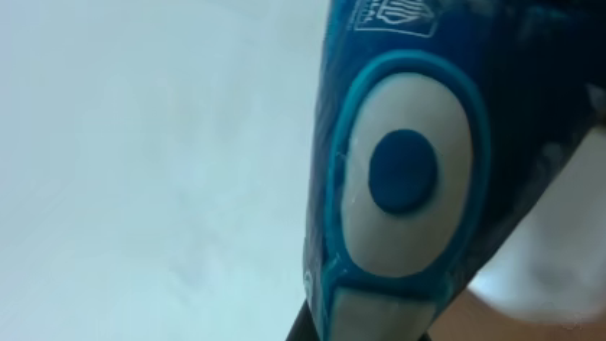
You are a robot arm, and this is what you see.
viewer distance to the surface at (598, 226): 7.3 in.
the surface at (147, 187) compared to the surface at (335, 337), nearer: The surface at (335, 337).
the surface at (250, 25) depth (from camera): 8.8 in.
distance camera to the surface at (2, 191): 9.5 in.
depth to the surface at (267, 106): 10.0 in.
